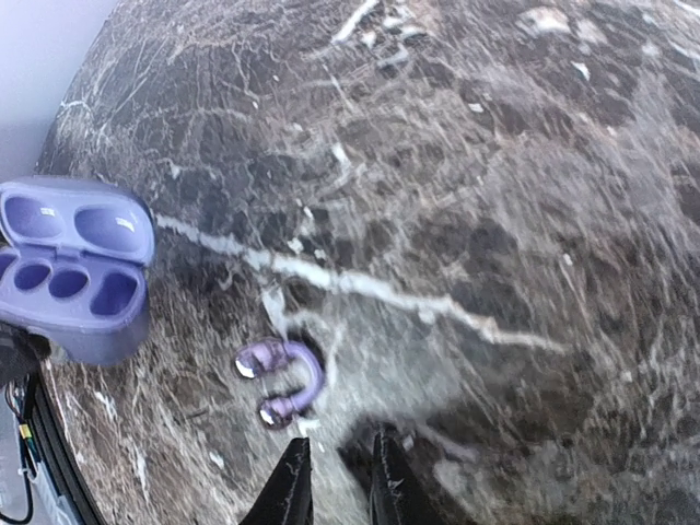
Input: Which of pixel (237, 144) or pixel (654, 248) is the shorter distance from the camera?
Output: Pixel (654, 248) is closer.
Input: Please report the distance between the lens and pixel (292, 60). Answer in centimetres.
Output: Close to 14.0 centimetres.
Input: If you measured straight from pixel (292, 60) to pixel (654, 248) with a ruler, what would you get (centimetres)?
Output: Around 14.4 centimetres, point to point.
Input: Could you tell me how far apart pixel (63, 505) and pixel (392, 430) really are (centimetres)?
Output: They're about 29.6 centimetres apart.
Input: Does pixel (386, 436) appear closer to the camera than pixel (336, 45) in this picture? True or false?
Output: true
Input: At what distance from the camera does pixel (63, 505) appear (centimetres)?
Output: 19.9 centimetres from the camera.
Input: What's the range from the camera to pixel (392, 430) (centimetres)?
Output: Approximately 9.6 centimetres.
